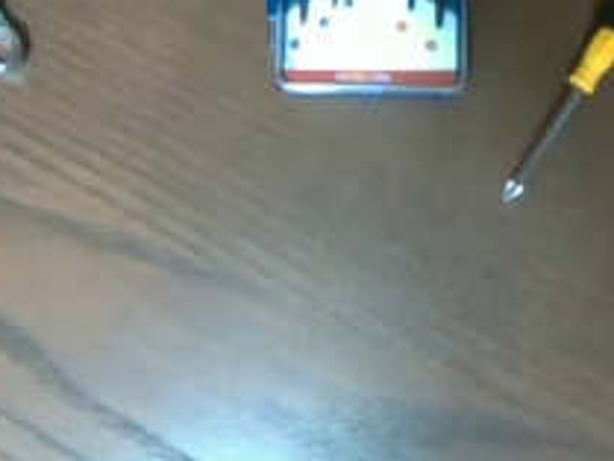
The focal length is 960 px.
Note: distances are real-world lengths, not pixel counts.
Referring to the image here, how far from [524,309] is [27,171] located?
19.5 cm

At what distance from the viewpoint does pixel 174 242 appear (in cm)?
36.7

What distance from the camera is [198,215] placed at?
0.37m

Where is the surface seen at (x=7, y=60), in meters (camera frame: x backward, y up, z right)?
(-0.371, 0.066, -0.114)

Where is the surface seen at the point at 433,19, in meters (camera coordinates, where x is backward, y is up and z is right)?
(-0.354, 0.080, 0.048)

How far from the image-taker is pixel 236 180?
36.5cm

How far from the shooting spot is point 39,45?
0.37m

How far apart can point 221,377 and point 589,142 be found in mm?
163

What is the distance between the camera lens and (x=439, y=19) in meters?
0.35

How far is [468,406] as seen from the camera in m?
0.35

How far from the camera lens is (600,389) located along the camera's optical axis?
350 mm

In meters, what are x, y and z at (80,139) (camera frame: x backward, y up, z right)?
(-0.371, 0.035, -0.085)

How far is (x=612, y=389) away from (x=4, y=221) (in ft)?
0.78

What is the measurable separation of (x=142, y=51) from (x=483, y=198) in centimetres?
14.2

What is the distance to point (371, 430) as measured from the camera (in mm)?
358

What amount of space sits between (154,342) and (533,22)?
187 millimetres

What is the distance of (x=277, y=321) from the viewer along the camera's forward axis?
1.189 feet

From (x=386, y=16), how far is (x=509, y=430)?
16.1 centimetres
